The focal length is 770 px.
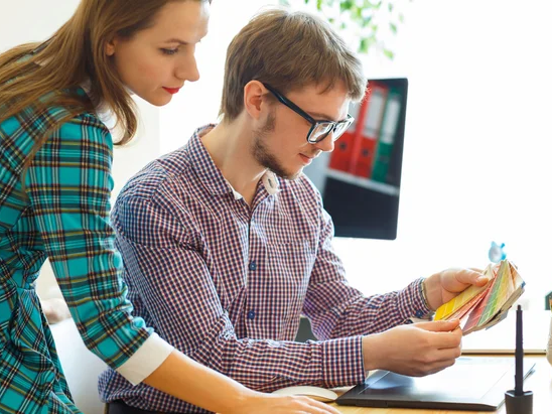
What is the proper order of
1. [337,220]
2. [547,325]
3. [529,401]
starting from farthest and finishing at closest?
[337,220] → [547,325] → [529,401]

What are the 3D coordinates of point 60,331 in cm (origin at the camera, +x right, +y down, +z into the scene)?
(-45, 26, 162)

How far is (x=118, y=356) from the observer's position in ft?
3.34

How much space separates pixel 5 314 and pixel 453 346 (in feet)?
2.39

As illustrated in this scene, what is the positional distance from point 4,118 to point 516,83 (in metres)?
2.31

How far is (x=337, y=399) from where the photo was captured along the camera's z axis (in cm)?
129

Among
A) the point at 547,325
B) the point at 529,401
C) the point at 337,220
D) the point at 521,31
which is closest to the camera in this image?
the point at 529,401

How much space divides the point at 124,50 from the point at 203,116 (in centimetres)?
185

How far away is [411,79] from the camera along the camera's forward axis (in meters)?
3.06

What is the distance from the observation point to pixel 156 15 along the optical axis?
104cm

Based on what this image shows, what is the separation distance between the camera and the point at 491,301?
131 centimetres

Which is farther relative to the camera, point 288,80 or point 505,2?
point 505,2

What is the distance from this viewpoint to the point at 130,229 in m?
1.52

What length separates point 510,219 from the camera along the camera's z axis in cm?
297

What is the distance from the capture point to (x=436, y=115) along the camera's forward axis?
303cm

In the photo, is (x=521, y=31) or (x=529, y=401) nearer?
(x=529, y=401)

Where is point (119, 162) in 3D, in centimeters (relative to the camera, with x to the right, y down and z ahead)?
(-49, -14, 243)

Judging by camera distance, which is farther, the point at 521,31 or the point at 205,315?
the point at 521,31

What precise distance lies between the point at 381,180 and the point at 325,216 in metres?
0.24

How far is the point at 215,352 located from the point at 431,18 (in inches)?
78.4

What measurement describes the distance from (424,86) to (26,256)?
2234 millimetres

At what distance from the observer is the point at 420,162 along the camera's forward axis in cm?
306

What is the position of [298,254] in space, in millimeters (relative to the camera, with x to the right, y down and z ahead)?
(51, 107, 1751)
